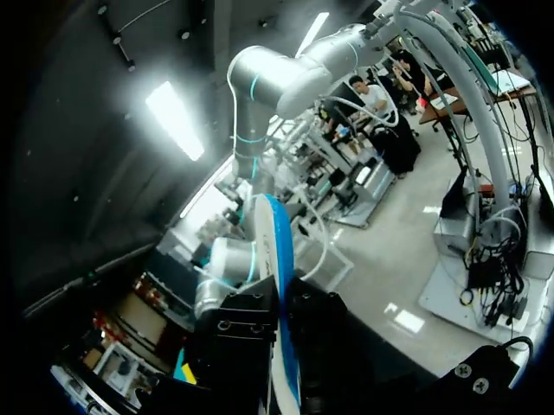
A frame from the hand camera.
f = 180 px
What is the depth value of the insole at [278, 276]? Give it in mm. Depth: 101 mm.
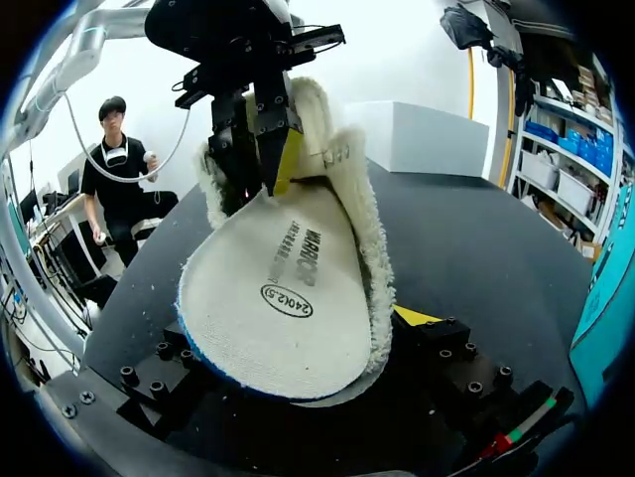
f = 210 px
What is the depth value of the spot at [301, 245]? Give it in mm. Depth: 100 mm.
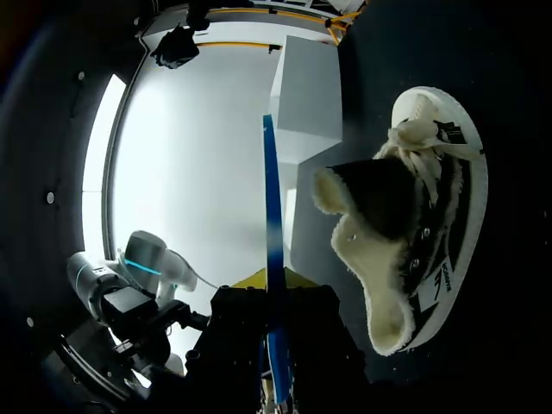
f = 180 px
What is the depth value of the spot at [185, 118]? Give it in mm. Depth: 1390 mm.
